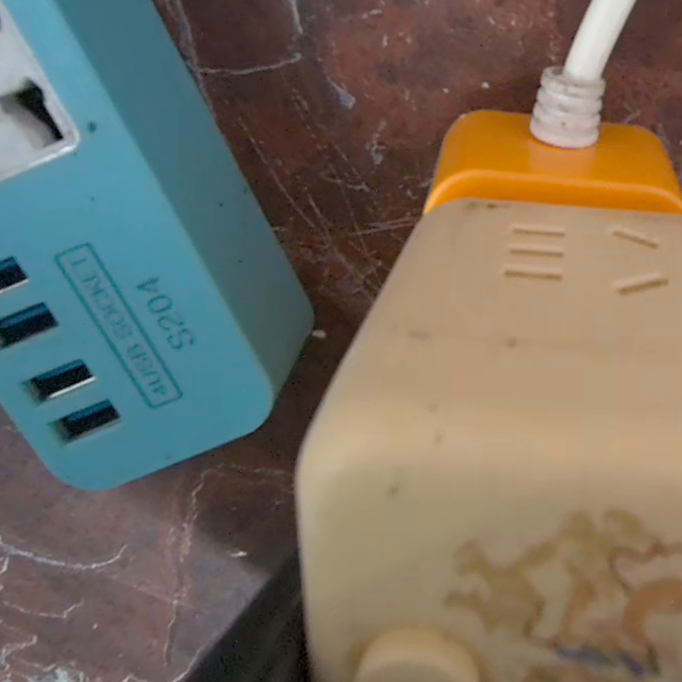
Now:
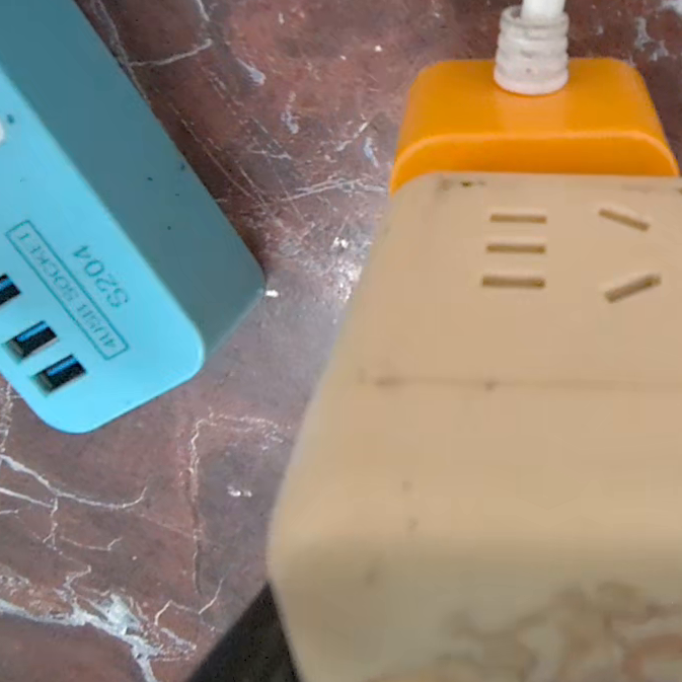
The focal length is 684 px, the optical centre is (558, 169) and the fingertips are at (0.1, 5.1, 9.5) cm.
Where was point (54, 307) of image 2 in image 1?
[97, 344]
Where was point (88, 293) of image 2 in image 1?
[146, 331]
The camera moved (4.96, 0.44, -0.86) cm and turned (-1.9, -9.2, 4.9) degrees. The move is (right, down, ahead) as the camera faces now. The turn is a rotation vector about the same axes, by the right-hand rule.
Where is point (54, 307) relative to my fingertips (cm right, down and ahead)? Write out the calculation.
Same point in image 1: (97, 344)
Lens distortion: small
Without the rotation = (97, 344) rotated by (1.9, 9.2, -4.9) degrees = (259, 337)
Disparity in x = 259 - 54 = 205 px
Pixels from centre = 259 - 558 = -299 px
Depth = (focal length * move right - pixels from centre * move ahead) / disparity = (684 * 4.96 - (-299) * (-0.86)) / 205 = (3392.64 - 257.14) / 205 = 3135.5 / 205 = 15.3 cm
Right of the camera ≈ -11.3 cm
Down from the camera ≈ 2.9 cm
From the fingertips = (right, down, depth) - fingertips = (-11.3, 2.9, 15.3) - (0.1, 5.1, 9.5) = (-11.4, -2.2, 5.8) cm
Between the fingers? no
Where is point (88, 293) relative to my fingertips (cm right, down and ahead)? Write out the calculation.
Same point in image 1: (146, 331)
Lens distortion: small
Without the rotation = (146, 331) rotated by (1.9, 9.2, -4.9) degrees = (299, 323)
Disparity in x = 299 - 88 = 211 px
Pixels from centre = 299 - 558 = -259 px
Depth = (focal length * move right - pixels from centre * move ahead) / disparity = (684 * 4.96 - (-259) * (-0.86)) / 211 = (3392.64 - 222.74) / 211 = 3169.9 / 211 = 15.0 cm
Right of the camera ≈ -10.3 cm
Down from the camera ≈ 2.5 cm
From the fingertips = (right, down, depth) - fingertips = (-10.3, 2.5, 15.0) - (0.1, 5.1, 9.5) = (-10.4, -2.6, 5.5) cm
Between the fingers? no
